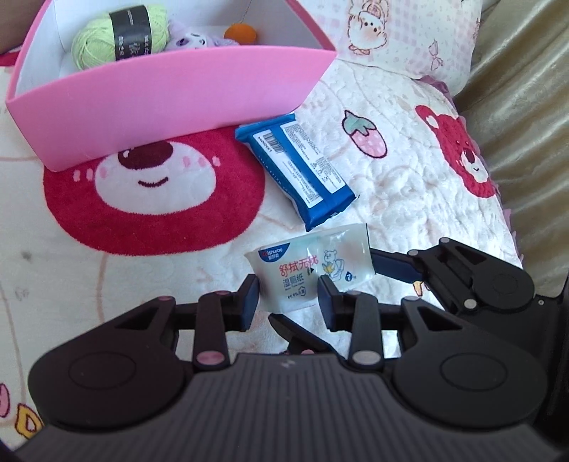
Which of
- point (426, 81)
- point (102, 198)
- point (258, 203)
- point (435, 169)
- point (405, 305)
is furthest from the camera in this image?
point (426, 81)

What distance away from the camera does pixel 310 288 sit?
0.15m

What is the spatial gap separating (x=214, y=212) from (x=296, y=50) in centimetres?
15.7

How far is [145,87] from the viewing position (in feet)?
0.51

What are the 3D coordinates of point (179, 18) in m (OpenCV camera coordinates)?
(-0.149, -0.280, 0.268)

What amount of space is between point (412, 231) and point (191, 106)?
0.28 metres

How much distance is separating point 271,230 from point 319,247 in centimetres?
8.8

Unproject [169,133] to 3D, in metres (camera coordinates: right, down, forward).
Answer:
(-0.112, -0.082, 0.226)

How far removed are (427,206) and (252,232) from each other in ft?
0.81

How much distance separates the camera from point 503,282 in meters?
0.11

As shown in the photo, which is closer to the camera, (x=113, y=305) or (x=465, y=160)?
(x=113, y=305)

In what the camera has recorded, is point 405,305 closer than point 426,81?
Yes

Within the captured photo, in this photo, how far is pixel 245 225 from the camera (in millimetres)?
234

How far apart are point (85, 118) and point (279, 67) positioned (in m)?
0.17

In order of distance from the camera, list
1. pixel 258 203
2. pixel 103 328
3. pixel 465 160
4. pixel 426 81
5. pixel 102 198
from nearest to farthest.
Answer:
pixel 103 328 → pixel 102 198 → pixel 258 203 → pixel 465 160 → pixel 426 81

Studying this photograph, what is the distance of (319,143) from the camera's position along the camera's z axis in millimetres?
304

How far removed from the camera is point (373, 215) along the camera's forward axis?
0.29 metres

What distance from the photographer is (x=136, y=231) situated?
0.629 ft

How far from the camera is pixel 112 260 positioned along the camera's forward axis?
0.17 m

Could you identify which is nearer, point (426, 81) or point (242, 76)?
point (242, 76)

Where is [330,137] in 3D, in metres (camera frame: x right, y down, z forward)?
(0.053, -0.101, 0.314)

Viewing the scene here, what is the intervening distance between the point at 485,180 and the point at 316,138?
0.41 meters

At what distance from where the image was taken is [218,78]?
18.7cm
